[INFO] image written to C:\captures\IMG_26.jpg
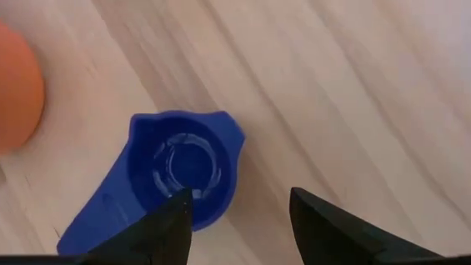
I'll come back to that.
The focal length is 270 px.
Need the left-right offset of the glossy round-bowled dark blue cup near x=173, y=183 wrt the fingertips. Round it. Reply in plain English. 0.03 m to the left to line up with the glossy round-bowled dark blue cup near x=173, y=183.
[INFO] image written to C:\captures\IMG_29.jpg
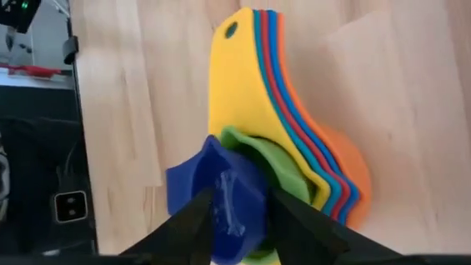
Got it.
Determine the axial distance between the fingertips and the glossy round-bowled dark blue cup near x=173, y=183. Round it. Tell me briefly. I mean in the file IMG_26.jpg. The glossy round-bowled dark blue cup near x=173, y=183: 0.03 m.
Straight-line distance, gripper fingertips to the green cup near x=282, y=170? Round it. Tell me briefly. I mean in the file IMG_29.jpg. I estimate 0.02 m.
